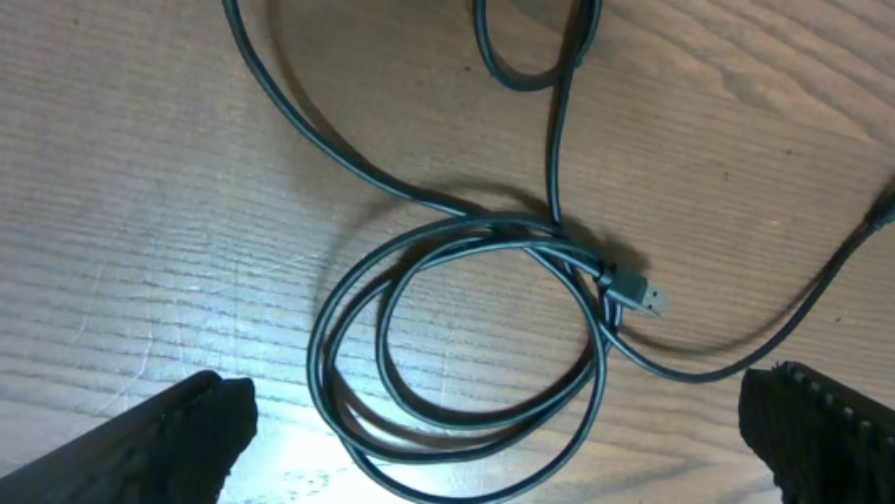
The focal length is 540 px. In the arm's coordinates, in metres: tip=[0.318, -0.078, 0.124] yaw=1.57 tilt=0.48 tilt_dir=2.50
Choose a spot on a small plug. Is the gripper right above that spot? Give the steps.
Small plug: pixel (894, 203)
Spot straight below the gripper: (399, 263)
Gap right in the image ≈ 0.261 m
Gap up in the image ≈ 0.021 m
Image right, in the arm's axes = (cos(yaw), sin(yaw)) = (cos(1.57), sin(1.57)) = (0.001, 1.000)
Image up, in the arm's axes = (-sin(yaw), cos(yaw)) = (-1.000, 0.001)
Move = gap right · image right + gap up · image up = 0.261 · (0.001, 1.000) + 0.021 · (-1.000, 0.001) = (-0.021, 0.261) m
Target = tip + move = (0.318, -0.078) + (-0.021, 0.261) = (0.297, 0.183) m
Length of the move = √((-0.021)² + 0.261²) = 0.262 m
Lined up (within 0.02 m)? 0.262 ≥ 0.02, so no
